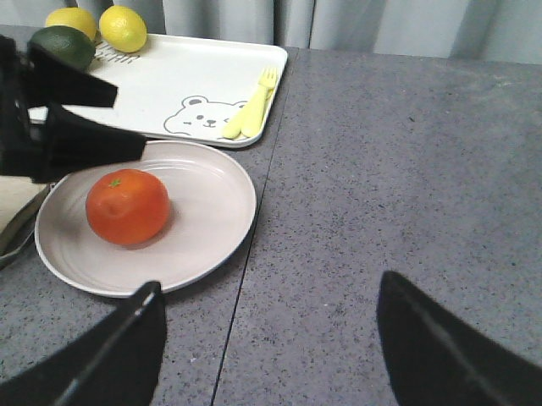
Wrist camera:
**Question:** Are the gripper and the fork at pixel column 251, row 126 aligned to within 2 centimeters?
**Answer:** No.

**Question:** Does the extended centerline of the gripper come within 4.5 centimeters of the plate at pixel column 212, row 192?
**Answer:** No.

**Question:** how far ahead along the gripper direction is the plate at pixel column 212, row 192
**Answer:** About 31.0 centimeters along the axis.

